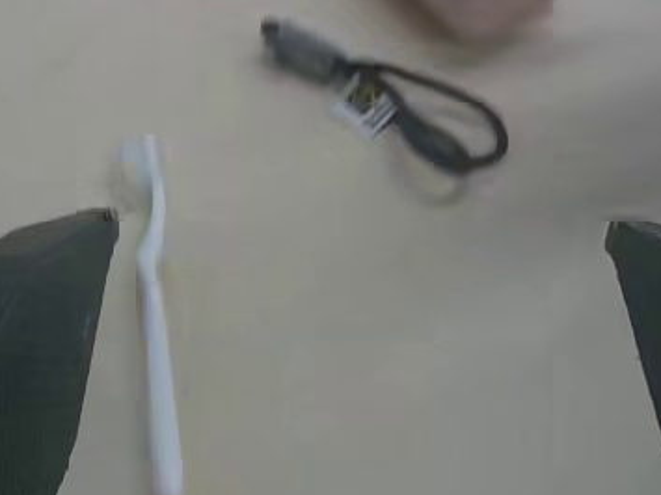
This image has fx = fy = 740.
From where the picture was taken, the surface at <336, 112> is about 36.1 centimeters away.
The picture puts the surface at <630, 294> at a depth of 10.0 centimeters.
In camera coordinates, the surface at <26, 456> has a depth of 7.1 centimeters.
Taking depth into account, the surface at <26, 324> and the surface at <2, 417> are 0.9 centimeters apart.
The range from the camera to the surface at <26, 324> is 7.1 centimeters.
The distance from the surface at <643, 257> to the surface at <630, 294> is 0.6 centimeters.
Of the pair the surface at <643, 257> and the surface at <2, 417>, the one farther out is the surface at <643, 257>.
